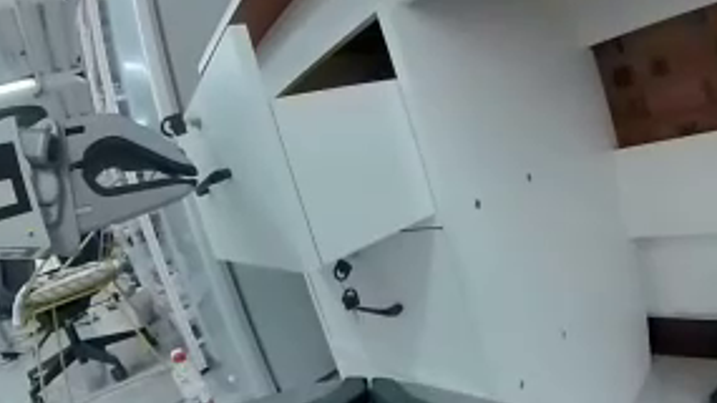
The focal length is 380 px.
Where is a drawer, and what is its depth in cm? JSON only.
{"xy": [350, 164], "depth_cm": 27.9}
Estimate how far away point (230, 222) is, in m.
0.360
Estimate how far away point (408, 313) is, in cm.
39.5
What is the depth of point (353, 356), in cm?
52.8
